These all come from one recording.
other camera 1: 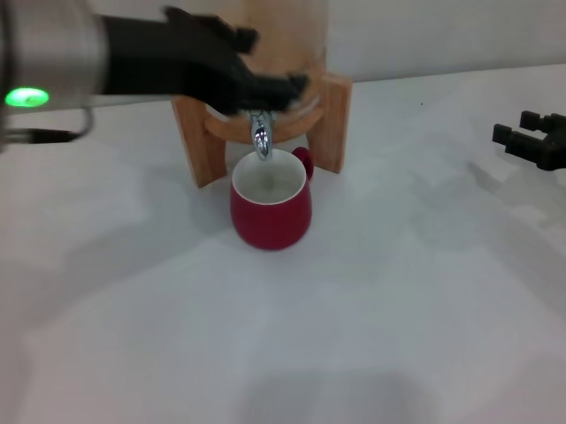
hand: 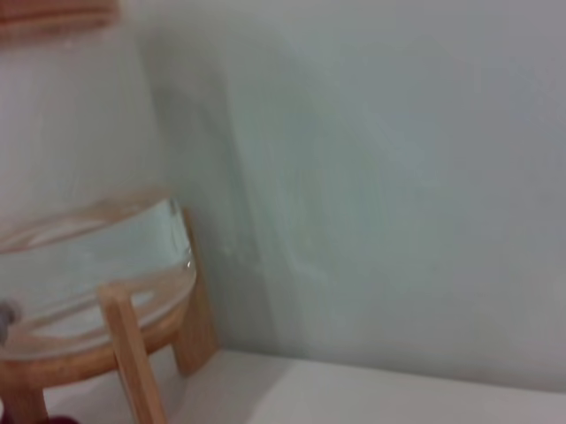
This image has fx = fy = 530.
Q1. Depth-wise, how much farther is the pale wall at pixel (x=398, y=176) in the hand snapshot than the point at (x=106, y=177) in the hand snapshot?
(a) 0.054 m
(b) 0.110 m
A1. (a)

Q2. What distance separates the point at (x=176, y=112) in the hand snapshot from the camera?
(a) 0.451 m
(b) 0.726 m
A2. (a)

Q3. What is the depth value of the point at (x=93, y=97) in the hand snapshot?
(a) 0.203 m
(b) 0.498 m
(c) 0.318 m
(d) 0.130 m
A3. (c)

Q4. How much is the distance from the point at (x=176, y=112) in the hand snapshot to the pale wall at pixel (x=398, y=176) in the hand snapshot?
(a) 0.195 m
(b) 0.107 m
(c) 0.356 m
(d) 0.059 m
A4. (a)

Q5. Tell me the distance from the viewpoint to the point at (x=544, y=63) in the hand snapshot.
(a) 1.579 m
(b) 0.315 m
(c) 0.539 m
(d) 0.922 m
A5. (b)

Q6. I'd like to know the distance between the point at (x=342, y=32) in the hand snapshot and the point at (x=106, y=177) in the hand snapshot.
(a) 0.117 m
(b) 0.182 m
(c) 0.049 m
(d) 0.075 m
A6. (b)

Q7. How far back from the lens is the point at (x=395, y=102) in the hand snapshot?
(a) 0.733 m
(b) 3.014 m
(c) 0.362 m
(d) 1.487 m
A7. (c)

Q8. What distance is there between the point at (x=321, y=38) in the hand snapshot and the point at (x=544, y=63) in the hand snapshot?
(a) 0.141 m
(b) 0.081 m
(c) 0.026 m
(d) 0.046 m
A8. (a)

